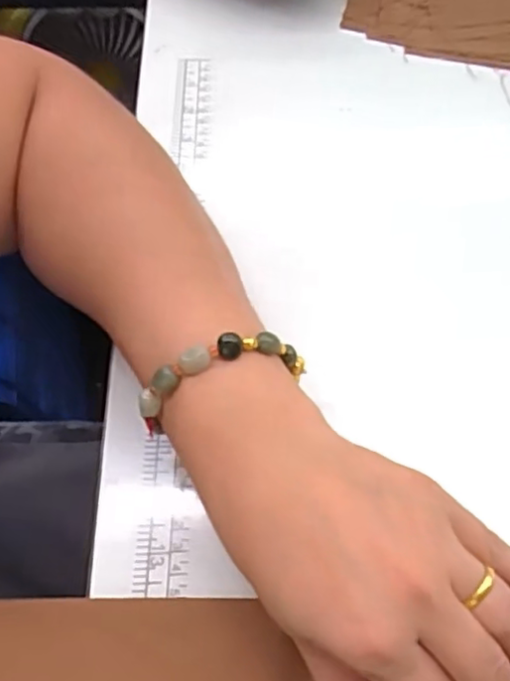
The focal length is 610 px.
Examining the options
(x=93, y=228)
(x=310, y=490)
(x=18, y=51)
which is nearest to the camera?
(x=310, y=490)

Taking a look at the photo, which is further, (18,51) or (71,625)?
(18,51)

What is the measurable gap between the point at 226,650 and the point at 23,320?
678mm

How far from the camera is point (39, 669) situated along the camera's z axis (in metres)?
0.252

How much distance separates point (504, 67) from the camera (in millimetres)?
428

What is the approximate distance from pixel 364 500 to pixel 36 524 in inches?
9.01

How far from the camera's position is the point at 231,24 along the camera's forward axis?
17.96 inches

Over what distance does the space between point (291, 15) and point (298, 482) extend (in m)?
0.371

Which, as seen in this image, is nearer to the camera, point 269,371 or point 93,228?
point 269,371

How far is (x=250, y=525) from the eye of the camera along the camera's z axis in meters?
0.222

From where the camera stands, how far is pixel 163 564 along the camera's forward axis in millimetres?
270

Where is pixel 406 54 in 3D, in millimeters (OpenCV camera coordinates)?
(109, -196, 440)

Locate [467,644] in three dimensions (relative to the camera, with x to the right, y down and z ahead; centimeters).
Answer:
(7.5, 10.7, 19.8)

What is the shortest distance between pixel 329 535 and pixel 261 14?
391 mm

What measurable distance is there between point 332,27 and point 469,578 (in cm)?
39.4

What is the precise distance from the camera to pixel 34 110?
1.011ft

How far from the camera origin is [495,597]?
0.207 meters

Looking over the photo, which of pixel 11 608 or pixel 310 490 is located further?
pixel 11 608

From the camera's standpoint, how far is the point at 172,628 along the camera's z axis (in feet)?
0.826

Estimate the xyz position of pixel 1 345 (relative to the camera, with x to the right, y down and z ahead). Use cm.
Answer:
(-29.5, 1.4, 77.9)

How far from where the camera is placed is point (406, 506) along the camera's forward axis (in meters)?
0.219

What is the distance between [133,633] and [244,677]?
50 millimetres

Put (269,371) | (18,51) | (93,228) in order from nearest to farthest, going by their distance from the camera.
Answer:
(269,371)
(93,228)
(18,51)
